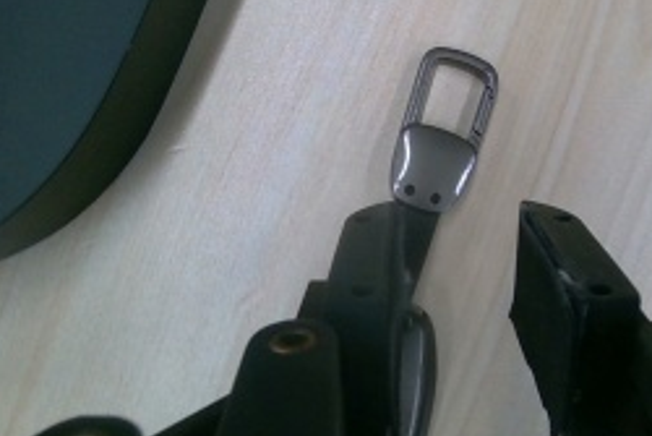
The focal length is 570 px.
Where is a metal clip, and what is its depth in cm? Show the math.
Location: (436, 155)
Edges: (419, 208), (466, 53)
Apparent size = √((466 - 419)² + (208 - 53)²) = 162 px
Actual size ≈ 4.3 cm
Distance from the camera = focal length × actual size / apparent size = 570 × 4.3 / 162 = 15.1 cm
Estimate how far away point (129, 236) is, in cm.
14.8
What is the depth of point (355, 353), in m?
0.074
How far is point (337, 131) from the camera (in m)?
0.151
